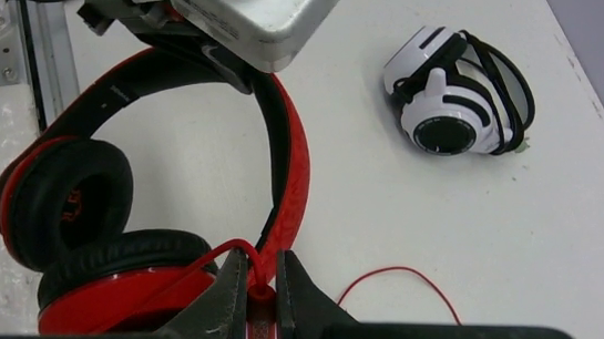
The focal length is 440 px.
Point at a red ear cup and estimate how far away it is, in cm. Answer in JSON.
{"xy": [130, 283], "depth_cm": 18.0}
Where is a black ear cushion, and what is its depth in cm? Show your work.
Pixel: (73, 197)
Edges: (8, 225), (130, 169)
Apparent span = sqrt((130 - 8)^2 + (225 - 169)^2) = 134 px
Actual span: about 8.0 cm
Depth = focal length * actual span / apparent span = 440 * 8.0 / 134 = 26.3 cm
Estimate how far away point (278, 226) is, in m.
0.197
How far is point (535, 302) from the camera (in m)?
0.499
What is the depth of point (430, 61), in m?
0.464
